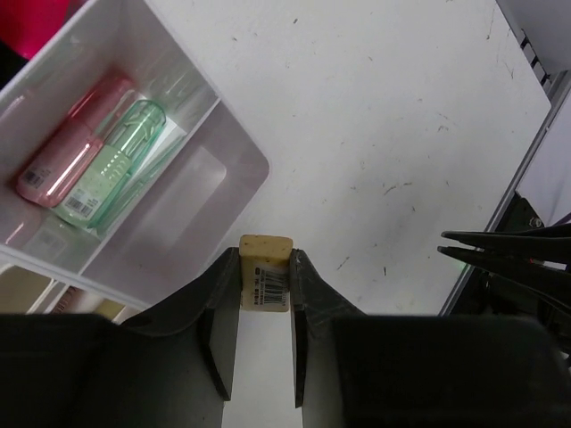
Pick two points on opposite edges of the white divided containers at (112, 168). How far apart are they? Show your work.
Physical span ≈ 9.7 cm
Edge pixels: (19, 264), (202, 76)
Span in the image = √((202 - 19)² + (264 - 76)²) = 262 px
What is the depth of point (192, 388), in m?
0.07
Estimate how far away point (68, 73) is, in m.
0.13
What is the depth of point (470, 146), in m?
0.36
